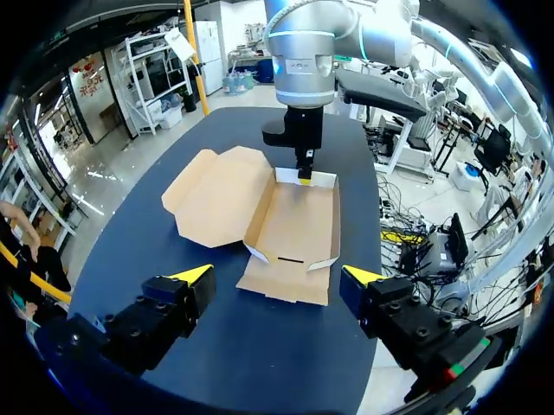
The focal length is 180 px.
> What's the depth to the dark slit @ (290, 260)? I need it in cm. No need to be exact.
30
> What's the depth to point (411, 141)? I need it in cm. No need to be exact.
139
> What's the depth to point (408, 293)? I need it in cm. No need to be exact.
7
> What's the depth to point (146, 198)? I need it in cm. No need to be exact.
41
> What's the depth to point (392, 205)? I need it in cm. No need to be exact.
133
